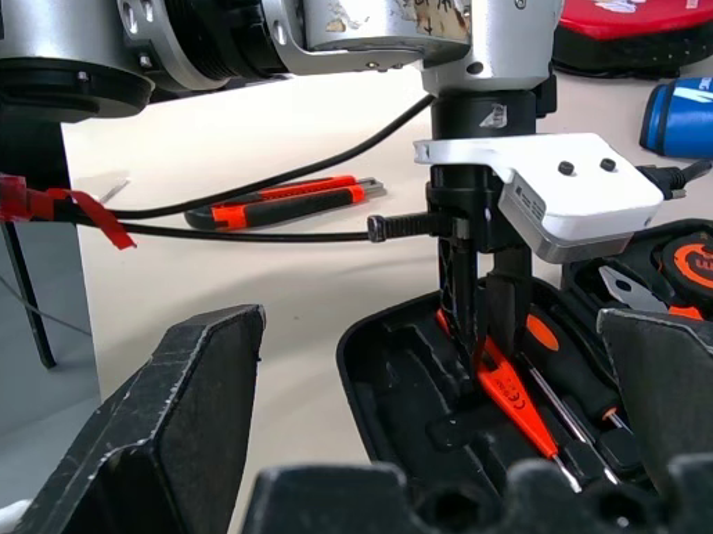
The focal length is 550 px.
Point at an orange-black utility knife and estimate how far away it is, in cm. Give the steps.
Location: (284, 198)
Opposite edges: (191, 226), (375, 180)
Size in the image = √((375 - 191)² + (226 - 180)²) = 190 px
Physical size ≈ 14.7 cm
Distance = focal length · physical size / size in the image = 550 · 14.7 / 190 = 42.6 cm
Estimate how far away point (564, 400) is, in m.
0.272
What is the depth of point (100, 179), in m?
0.465
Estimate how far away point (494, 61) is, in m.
0.204
